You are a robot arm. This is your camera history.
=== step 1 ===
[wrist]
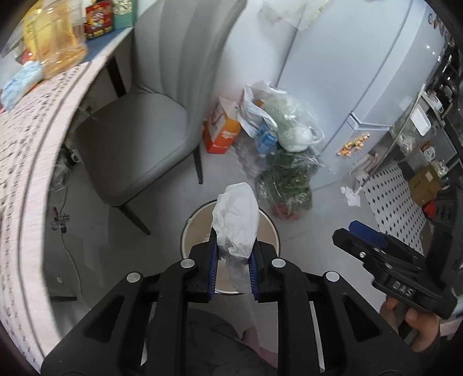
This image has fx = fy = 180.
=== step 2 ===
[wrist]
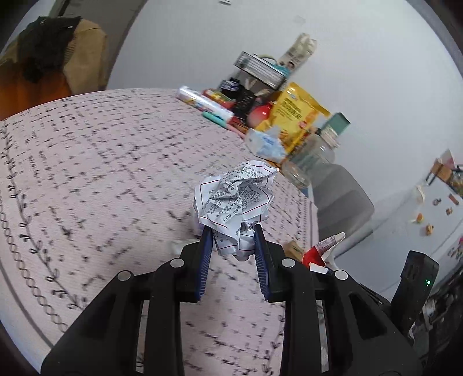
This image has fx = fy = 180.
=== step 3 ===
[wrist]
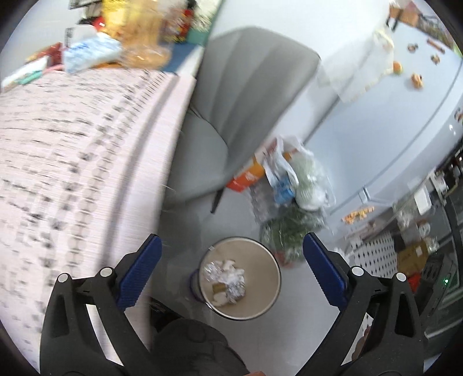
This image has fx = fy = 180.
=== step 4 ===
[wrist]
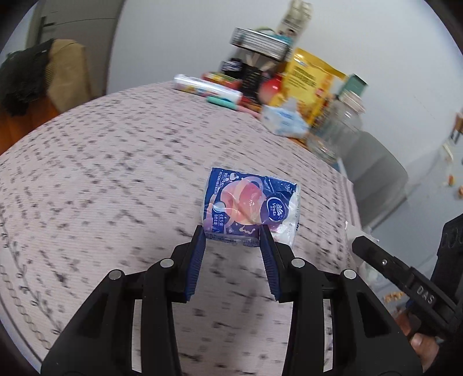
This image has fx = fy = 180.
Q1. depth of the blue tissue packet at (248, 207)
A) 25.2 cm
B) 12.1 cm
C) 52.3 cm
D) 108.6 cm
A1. B)

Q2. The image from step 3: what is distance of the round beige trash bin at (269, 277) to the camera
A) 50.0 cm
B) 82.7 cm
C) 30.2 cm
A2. A)

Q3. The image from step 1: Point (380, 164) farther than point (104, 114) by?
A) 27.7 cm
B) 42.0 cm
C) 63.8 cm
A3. B)

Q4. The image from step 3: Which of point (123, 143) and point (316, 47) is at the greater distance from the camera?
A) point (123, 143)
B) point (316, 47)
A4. B)

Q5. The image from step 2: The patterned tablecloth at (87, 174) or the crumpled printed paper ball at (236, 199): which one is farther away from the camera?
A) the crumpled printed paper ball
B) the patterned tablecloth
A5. B)

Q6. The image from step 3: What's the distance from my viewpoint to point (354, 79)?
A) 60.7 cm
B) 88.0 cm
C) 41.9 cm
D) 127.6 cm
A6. A)

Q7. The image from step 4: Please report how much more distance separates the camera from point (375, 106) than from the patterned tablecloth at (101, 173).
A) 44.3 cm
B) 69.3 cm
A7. A)

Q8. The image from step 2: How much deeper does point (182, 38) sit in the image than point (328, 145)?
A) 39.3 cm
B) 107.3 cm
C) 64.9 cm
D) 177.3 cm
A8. A)

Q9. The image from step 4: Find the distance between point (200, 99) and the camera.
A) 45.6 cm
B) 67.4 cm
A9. A)

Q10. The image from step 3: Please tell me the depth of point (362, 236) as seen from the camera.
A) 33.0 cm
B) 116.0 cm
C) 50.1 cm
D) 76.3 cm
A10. B)

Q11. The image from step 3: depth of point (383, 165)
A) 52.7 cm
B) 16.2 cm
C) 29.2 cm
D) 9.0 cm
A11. A)

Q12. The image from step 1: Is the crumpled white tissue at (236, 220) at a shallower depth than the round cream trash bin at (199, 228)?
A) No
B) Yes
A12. B)

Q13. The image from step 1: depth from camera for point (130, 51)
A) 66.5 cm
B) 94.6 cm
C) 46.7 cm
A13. C)

